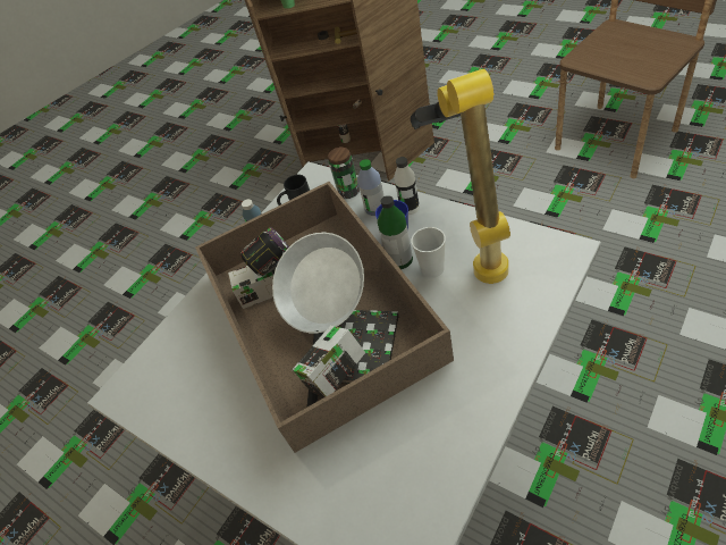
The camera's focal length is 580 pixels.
<question>closest to cam between the bottle @ x=406, y=185 and the box @ x=329, y=361? Format: JSON</question>
<answer>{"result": "box"}</answer>
<question>closest to cam between pixel x=406, y=215 and pixel x=419, y=302? Format: JSON</question>
<answer>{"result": "pixel x=419, y=302"}</answer>
<question>closest to cam between the jar @ x=264, y=251 and pixel x=440, y=189? Format: JSON</question>
<answer>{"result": "jar @ x=264, y=251"}</answer>
